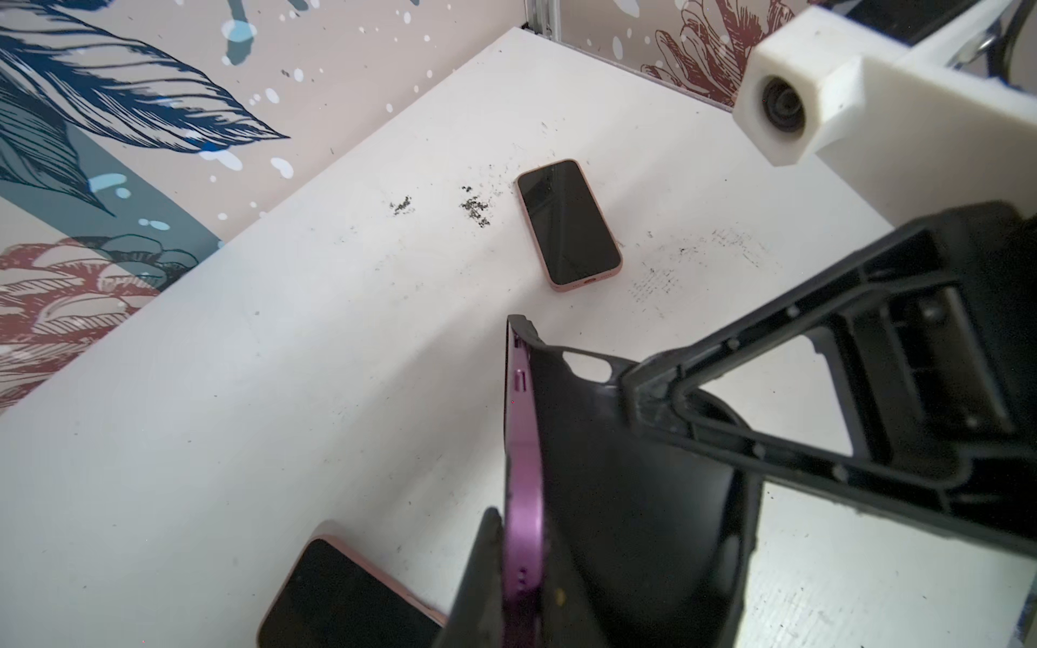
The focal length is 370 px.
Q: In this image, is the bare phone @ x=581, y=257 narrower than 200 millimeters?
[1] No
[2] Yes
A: [2] Yes
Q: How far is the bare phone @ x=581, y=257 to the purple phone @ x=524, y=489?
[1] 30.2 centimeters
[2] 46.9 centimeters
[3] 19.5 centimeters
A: [1] 30.2 centimeters
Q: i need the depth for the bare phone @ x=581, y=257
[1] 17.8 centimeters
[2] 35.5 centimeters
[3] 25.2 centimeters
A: [2] 35.5 centimeters
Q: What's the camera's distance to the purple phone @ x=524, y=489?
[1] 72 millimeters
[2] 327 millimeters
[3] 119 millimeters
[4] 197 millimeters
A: [1] 72 millimeters
